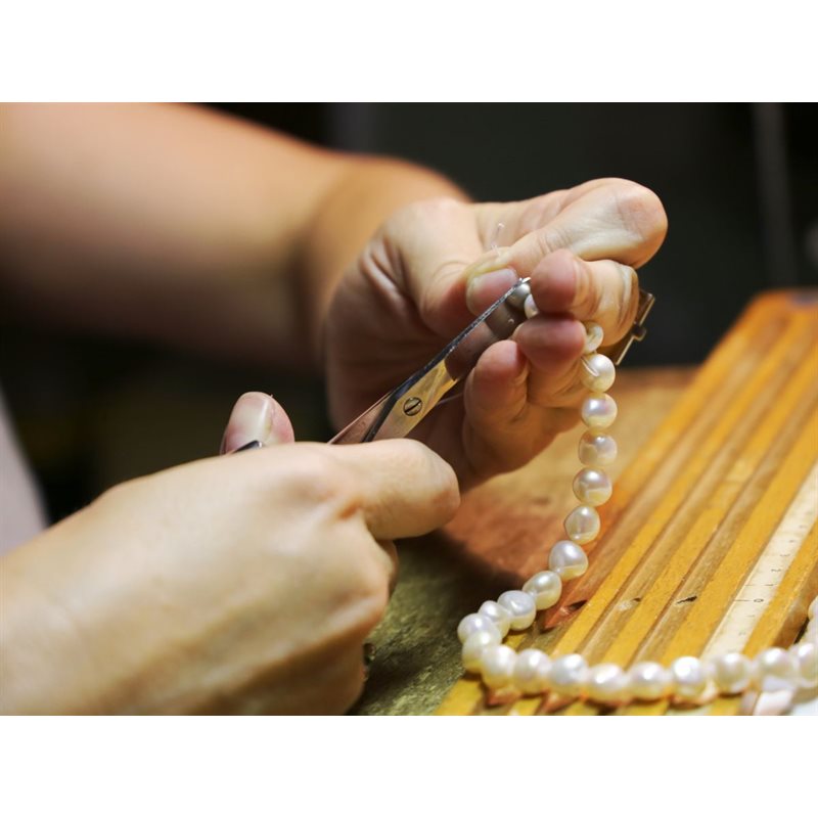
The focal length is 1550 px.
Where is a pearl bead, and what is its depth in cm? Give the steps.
Pixel: (607, 684)
Opposite edges: (586, 678), (630, 690)
Span in the image = √((630 − 586)² + (690 − 678)²) = 46 px
True span ≈ 1.0 cm
Depth = focal length × true span ÷ span in the image = 1550 × 1.0 ÷ 46 = 33.7 cm
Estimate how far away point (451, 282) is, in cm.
39.9
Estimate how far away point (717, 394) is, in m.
0.493
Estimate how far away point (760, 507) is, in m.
0.403
